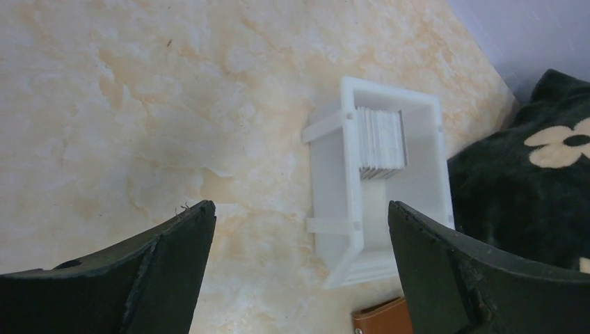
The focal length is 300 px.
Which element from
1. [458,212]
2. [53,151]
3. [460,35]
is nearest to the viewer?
[53,151]

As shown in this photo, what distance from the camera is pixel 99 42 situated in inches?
9.40

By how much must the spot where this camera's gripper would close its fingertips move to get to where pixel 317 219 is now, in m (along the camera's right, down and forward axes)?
(0.016, 0.029, 0.127)

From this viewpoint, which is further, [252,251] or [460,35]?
[460,35]

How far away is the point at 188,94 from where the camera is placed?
0.266 metres

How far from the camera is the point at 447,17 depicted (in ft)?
1.543

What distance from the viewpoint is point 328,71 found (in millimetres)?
343

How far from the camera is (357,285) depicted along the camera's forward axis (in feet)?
1.047

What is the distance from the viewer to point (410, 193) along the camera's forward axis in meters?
0.320

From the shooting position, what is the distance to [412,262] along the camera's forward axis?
116 millimetres

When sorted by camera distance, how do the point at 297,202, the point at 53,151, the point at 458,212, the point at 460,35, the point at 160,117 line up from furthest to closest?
the point at 460,35
the point at 458,212
the point at 297,202
the point at 160,117
the point at 53,151

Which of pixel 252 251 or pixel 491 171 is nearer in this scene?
pixel 252 251

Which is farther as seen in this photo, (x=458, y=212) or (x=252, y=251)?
(x=458, y=212)

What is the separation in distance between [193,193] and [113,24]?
0.154 m

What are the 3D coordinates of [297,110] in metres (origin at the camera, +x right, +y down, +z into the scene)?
(-0.003, -0.060, 0.315)

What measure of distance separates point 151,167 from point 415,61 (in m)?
0.363

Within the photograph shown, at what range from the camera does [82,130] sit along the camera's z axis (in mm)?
225

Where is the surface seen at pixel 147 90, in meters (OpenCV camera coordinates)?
(-0.128, -0.064, 0.250)

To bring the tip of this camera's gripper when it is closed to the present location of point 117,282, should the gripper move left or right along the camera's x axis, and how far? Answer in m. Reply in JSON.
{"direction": "left", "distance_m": 0.043}

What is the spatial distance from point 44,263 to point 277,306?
0.596 feet

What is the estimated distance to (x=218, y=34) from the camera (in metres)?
0.287

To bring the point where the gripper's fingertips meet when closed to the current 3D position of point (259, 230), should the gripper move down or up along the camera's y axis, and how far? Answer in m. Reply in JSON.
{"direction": "down", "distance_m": 0.039}

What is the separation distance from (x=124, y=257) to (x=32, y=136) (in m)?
0.203

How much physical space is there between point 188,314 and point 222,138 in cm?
18.3

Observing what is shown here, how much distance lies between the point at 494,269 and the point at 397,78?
1.199ft

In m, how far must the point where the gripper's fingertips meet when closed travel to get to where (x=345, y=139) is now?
0.109

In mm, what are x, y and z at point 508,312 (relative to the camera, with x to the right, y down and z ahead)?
(44, 30, 62)
